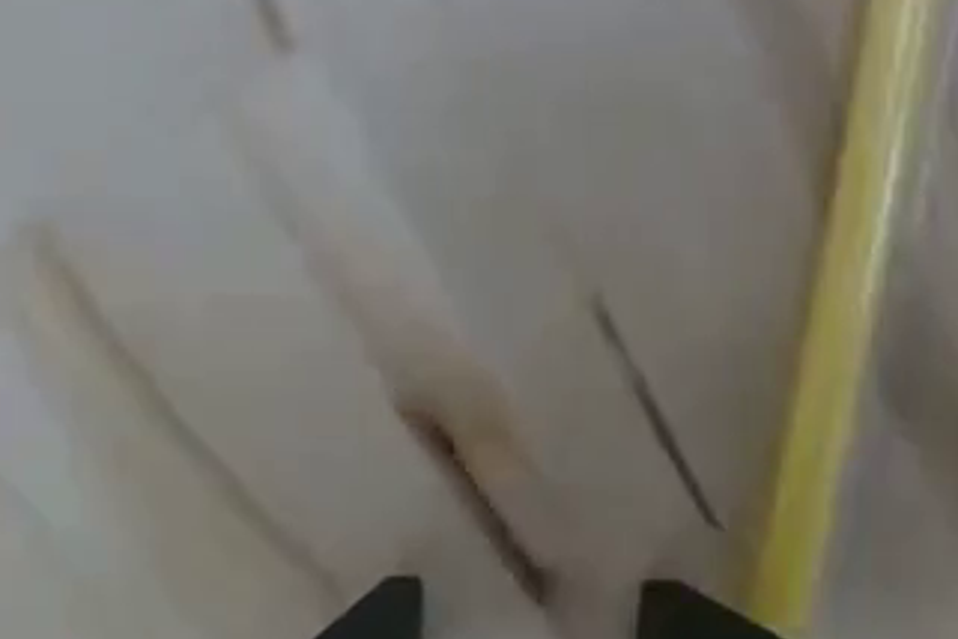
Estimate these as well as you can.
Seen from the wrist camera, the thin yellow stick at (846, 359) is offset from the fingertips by 3.0 cm to the right.
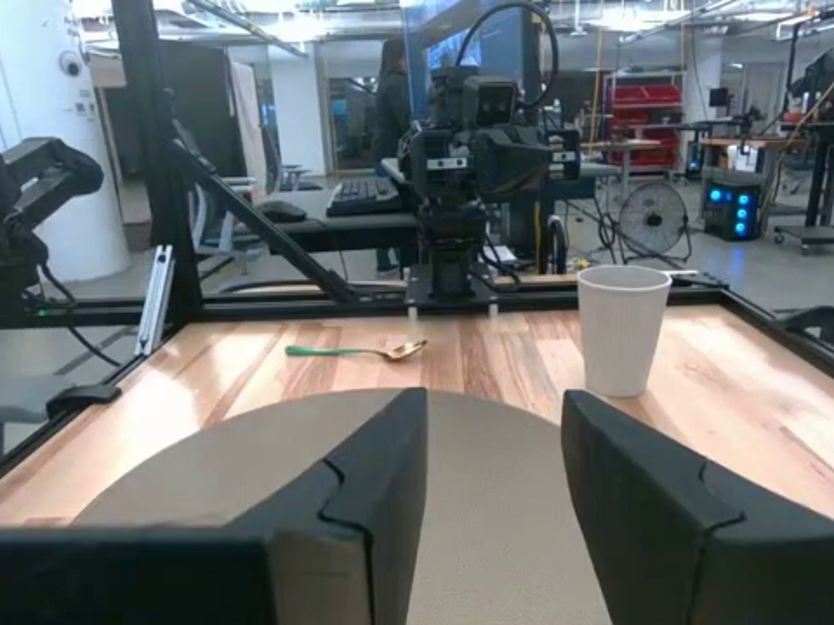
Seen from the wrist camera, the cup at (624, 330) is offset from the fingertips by 14.6 cm to the right.
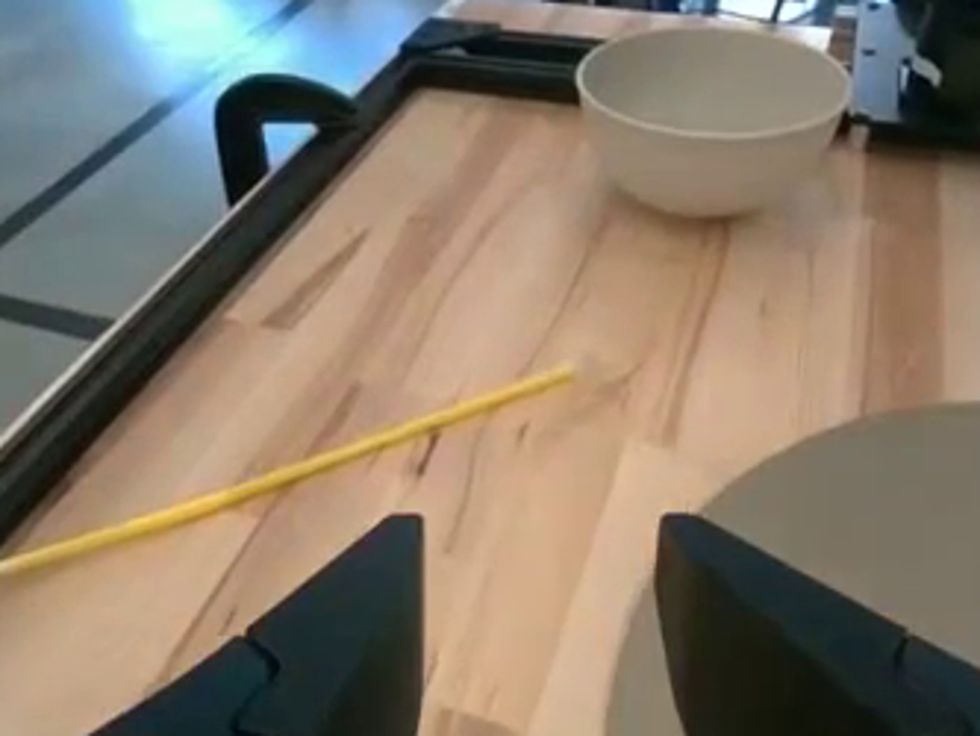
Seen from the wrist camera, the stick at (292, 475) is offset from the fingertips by 8.3 cm to the left.
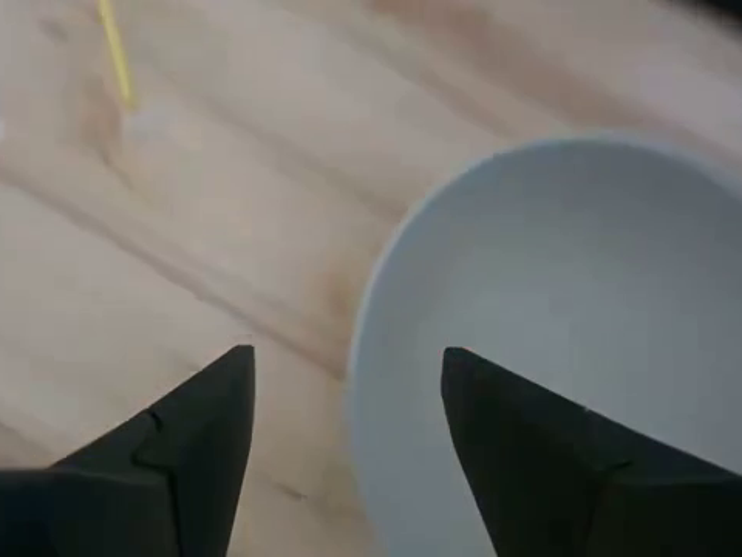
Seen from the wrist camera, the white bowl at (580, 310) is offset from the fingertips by 10.0 cm to the right.
